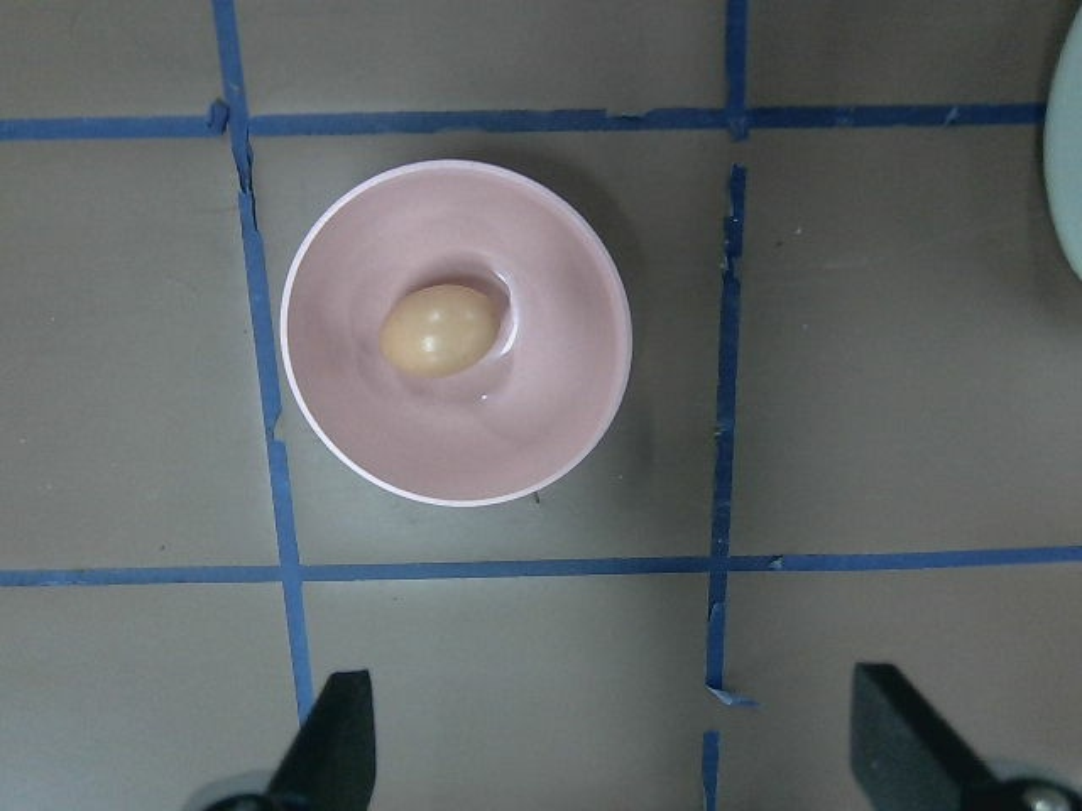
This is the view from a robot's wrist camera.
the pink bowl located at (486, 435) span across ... 14.4 cm.
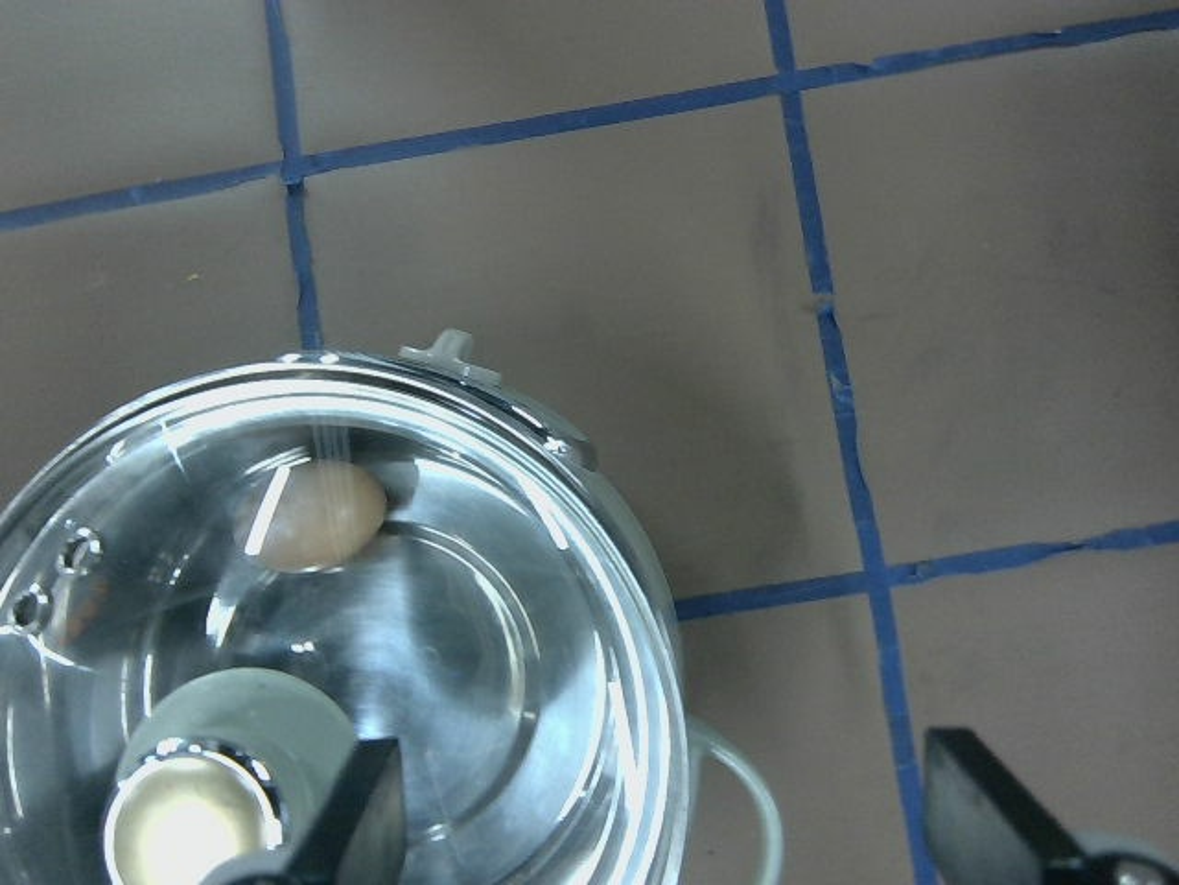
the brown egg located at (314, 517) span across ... 5.5 cm.
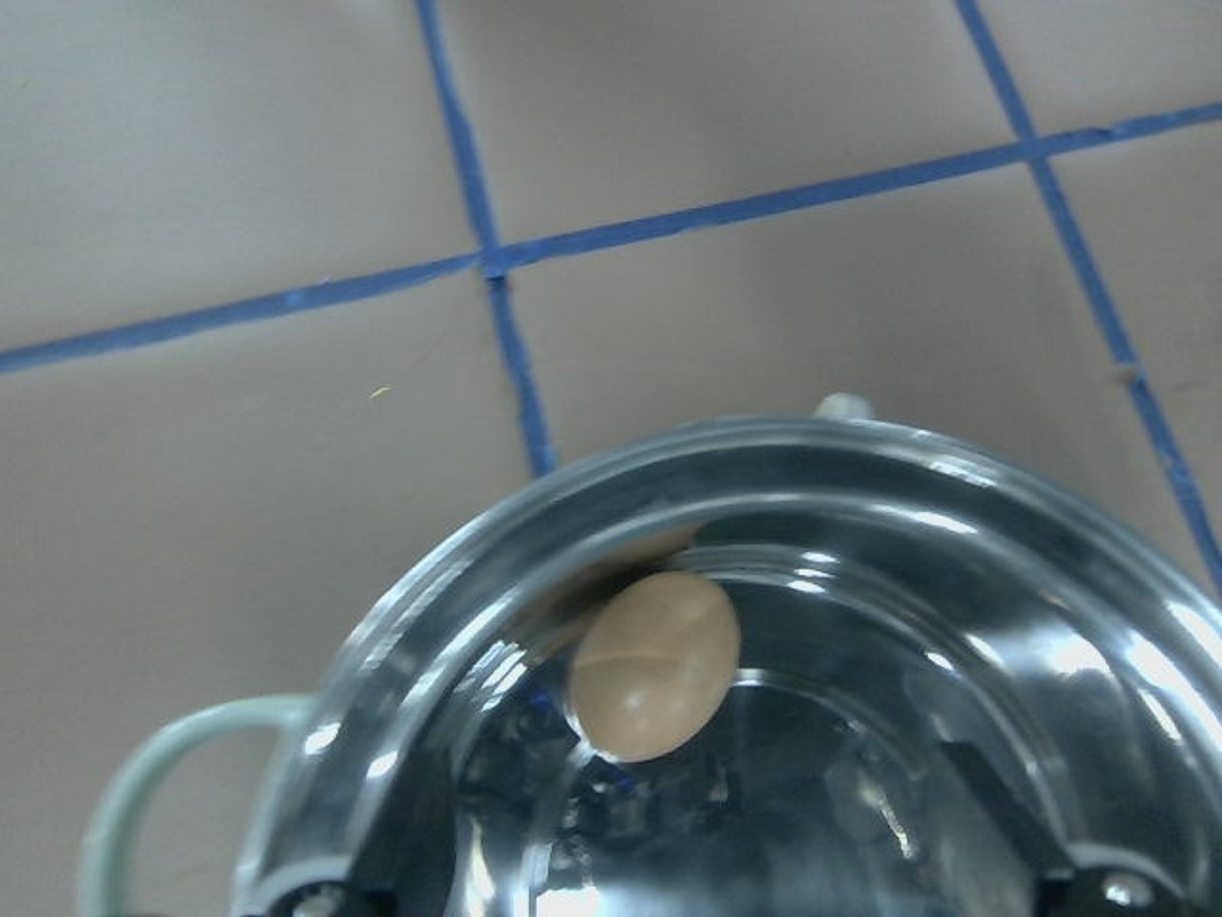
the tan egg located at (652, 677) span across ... 4.4 cm.
